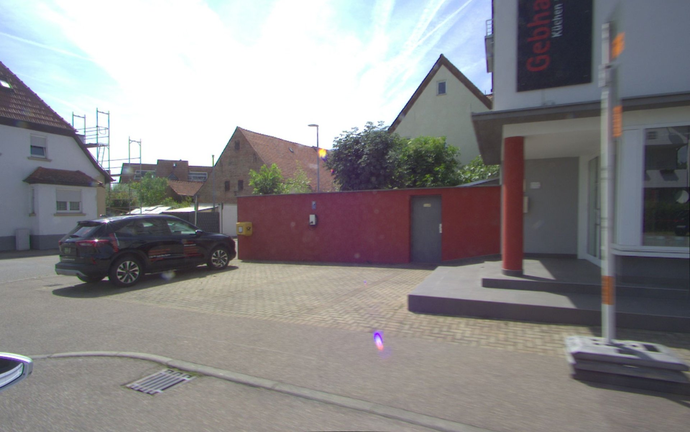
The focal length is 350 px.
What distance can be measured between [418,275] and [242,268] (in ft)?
18.0

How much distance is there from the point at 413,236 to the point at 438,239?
73 cm

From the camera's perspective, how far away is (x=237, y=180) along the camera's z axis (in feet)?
117

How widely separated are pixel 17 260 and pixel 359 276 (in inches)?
541

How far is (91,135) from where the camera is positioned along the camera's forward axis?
23.3 metres

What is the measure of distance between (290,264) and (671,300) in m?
9.02

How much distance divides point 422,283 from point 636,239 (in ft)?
12.0

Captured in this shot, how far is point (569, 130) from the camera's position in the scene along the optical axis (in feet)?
18.5

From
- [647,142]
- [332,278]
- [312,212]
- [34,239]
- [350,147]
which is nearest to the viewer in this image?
[647,142]

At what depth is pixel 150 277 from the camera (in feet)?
31.6

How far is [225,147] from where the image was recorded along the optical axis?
119 feet

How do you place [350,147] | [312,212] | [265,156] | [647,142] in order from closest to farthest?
1. [647,142]
2. [312,212]
3. [350,147]
4. [265,156]

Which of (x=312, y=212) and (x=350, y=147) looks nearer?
(x=312, y=212)

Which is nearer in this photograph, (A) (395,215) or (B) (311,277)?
(B) (311,277)

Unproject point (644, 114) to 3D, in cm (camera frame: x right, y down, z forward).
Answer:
(435, -151, 513)

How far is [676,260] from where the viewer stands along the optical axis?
5152 millimetres

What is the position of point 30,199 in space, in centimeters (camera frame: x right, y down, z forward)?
(-1631, -116, 1828)

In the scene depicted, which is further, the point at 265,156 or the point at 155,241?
the point at 265,156

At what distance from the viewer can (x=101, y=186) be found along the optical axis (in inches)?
850

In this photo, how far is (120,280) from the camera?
8193 mm

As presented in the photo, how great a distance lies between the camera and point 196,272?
10.3m

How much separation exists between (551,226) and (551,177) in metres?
1.11

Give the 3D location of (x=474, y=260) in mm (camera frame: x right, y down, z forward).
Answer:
(3395, 947, 9310)
